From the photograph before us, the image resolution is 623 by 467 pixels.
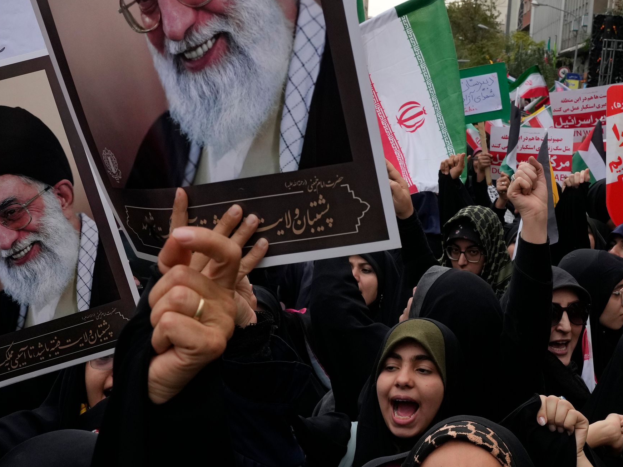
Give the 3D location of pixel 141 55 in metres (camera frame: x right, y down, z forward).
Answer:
(-0.27, -0.28, 1.49)

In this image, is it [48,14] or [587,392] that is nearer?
[48,14]

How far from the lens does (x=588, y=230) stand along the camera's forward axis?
7166mm

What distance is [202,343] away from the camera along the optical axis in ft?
4.17

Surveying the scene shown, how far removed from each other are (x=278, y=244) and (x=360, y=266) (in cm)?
331

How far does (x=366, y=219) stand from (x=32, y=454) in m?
1.03

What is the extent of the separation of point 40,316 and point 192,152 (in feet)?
2.98

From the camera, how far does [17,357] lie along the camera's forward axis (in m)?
2.23

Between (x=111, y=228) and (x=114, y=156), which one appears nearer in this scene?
(x=114, y=156)

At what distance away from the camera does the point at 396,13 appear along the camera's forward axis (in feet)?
17.1

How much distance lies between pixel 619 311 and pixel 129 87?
397cm

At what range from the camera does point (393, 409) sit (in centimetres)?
325

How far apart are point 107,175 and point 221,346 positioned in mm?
447

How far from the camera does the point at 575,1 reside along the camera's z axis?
74.0 meters

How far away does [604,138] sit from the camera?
21.8 feet

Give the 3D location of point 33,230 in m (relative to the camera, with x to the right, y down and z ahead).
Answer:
(-0.64, 0.00, 2.17)

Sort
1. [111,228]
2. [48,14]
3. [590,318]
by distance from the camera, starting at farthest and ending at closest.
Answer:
[590,318] → [111,228] → [48,14]

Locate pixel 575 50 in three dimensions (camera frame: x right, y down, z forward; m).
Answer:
(11.63, -8.00, 40.82)

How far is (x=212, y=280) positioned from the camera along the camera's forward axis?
134 centimetres

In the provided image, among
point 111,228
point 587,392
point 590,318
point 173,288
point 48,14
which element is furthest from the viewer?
point 590,318

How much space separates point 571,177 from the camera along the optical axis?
274 inches

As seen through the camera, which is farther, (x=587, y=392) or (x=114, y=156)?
(x=587, y=392)

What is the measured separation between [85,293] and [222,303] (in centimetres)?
95
